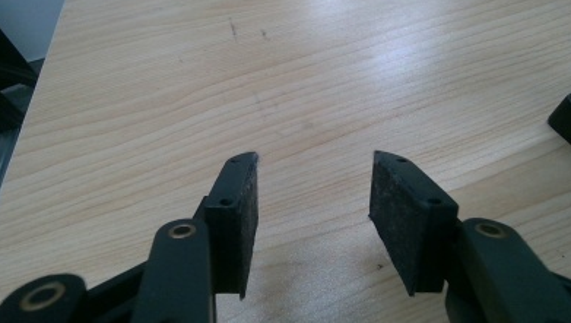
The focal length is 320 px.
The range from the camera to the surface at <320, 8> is 25.1 cm.
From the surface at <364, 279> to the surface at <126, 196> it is 11.9 cm.
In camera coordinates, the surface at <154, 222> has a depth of 14.7 cm.
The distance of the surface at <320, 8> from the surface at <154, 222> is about 20.4 cm.
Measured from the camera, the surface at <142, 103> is 20.3 cm away.
